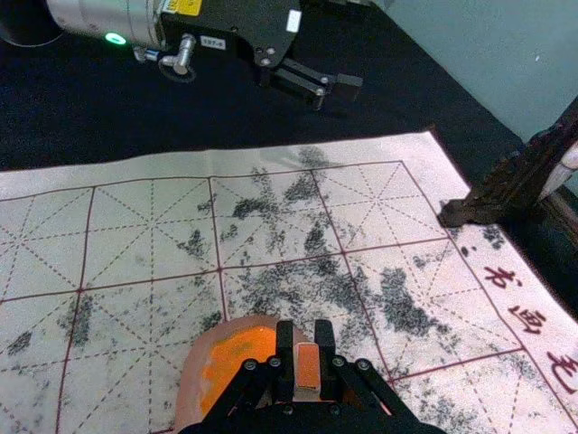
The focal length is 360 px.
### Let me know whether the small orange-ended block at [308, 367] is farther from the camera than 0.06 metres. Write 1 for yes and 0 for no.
1

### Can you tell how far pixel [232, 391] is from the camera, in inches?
about 4.7 inches

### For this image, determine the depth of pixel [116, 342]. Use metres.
about 0.227 metres

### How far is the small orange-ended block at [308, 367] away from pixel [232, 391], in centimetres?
about 3.3 centimetres

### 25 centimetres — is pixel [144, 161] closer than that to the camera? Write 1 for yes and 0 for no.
0

